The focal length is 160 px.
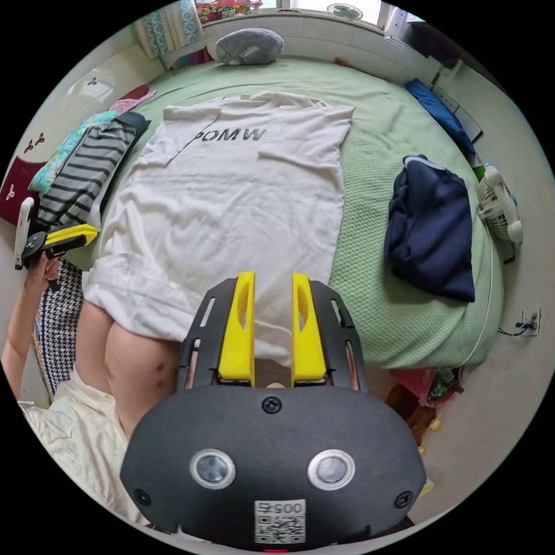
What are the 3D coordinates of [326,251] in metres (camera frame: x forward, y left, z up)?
(0.251, -0.077, 0.041)

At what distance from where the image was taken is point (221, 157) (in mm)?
294

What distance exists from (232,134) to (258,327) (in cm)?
44.3

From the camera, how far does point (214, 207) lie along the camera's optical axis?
0.272 meters

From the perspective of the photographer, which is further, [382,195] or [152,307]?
[382,195]

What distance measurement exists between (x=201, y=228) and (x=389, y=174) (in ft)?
1.342

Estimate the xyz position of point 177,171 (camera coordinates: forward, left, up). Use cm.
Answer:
(30.4, 24.2, 25.6)

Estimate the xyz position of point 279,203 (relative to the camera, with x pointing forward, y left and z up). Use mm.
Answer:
(264, -3, 126)

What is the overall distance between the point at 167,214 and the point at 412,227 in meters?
0.471

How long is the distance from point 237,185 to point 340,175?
197 mm

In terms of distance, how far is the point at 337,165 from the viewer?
0.884 ft

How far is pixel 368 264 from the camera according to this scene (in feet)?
0.846

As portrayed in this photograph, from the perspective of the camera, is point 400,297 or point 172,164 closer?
point 400,297

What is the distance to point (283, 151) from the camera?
283 millimetres

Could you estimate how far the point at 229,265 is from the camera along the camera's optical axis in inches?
10.02

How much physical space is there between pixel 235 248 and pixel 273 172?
0.532 ft

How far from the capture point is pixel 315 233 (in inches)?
10.01

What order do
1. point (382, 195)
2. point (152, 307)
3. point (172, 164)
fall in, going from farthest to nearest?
point (172, 164) > point (382, 195) > point (152, 307)

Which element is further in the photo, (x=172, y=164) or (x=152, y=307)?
(x=172, y=164)

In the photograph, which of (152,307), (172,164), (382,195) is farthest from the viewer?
(172,164)

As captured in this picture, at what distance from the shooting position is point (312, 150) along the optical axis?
0.919 feet

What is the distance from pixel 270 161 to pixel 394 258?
28.5cm

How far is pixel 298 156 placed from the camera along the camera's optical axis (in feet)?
0.915
